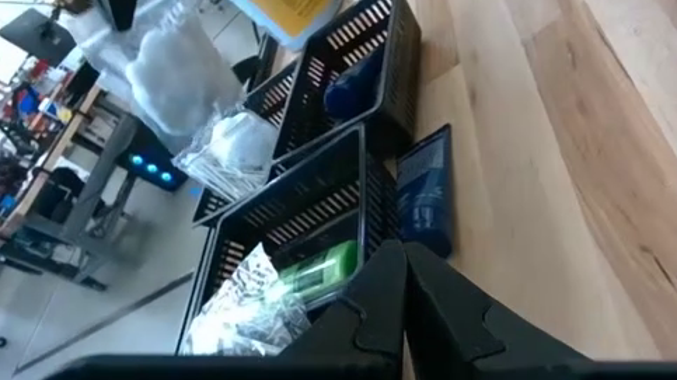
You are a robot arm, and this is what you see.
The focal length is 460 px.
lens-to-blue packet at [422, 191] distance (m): 0.264
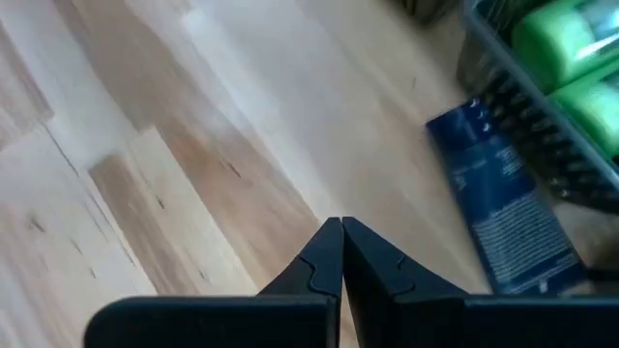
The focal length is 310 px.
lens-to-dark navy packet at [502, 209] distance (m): 0.139
